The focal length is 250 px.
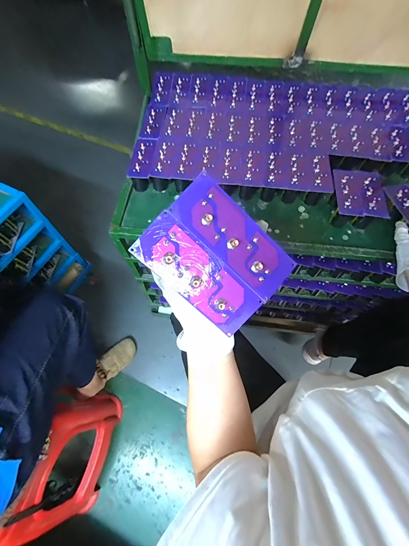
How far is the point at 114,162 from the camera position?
1.625 metres

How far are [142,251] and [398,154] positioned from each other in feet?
2.450

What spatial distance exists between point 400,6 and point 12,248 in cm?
126.5

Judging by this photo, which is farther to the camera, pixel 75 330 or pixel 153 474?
pixel 153 474

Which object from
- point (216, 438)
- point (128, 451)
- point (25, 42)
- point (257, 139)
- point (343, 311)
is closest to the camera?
point (216, 438)

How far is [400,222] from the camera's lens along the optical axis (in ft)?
1.766

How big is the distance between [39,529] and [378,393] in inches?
36.77

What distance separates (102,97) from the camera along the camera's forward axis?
2.269 m

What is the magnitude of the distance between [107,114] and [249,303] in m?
2.802

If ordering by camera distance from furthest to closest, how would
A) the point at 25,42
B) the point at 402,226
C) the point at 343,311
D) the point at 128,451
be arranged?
1. the point at 25,42
2. the point at 128,451
3. the point at 343,311
4. the point at 402,226

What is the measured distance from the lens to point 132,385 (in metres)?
1.051

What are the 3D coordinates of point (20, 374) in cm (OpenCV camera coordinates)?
(-40.4, 22.1, 54.7)

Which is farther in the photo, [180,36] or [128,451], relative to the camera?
[128,451]

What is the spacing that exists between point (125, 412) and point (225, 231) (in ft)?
3.452

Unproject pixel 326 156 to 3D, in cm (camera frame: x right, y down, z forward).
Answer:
(30.3, -28.9, 62.1)

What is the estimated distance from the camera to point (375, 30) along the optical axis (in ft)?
2.236

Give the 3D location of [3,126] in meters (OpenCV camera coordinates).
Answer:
(-1.490, -1.083, 1.851)

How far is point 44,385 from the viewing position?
1.920ft

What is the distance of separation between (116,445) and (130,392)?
191 millimetres

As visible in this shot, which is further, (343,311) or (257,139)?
(343,311)

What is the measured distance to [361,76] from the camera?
72.5 centimetres

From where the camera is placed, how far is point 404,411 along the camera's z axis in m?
0.221

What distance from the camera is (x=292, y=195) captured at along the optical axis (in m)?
0.623
